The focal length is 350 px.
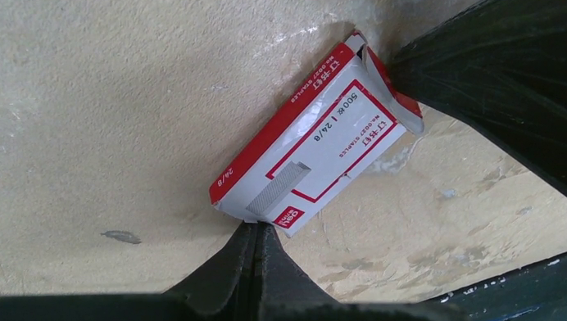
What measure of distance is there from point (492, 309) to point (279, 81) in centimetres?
27.9

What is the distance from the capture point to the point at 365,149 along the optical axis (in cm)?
12.4

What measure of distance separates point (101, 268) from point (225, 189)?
0.066 metres

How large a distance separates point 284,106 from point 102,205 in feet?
0.240

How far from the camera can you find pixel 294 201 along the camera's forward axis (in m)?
0.130

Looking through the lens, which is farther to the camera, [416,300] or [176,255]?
[416,300]

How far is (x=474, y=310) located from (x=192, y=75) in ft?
0.927

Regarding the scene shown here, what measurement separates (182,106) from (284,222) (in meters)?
0.058

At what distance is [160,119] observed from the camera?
0.359 ft

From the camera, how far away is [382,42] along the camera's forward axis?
0.379 feet

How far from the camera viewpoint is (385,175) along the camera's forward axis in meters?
0.155

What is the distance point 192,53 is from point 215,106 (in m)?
0.018

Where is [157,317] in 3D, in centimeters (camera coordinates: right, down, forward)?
(-1.2, 1.5, 3.2)

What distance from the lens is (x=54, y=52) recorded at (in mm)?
90

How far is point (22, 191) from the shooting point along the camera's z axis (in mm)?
111

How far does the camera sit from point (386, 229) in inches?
7.06

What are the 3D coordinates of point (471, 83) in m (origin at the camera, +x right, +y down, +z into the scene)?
(0.050, -0.020, 0.094)

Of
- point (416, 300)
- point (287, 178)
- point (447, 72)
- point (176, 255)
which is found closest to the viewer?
point (447, 72)

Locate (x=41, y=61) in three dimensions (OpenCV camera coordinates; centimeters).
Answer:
(-6.3, -2.6, 9.1)

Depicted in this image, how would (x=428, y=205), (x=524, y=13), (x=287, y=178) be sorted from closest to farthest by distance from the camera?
(x=524, y=13)
(x=287, y=178)
(x=428, y=205)

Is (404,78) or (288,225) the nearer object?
(404,78)

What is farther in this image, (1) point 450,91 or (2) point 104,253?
(2) point 104,253

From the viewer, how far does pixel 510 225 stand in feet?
0.702
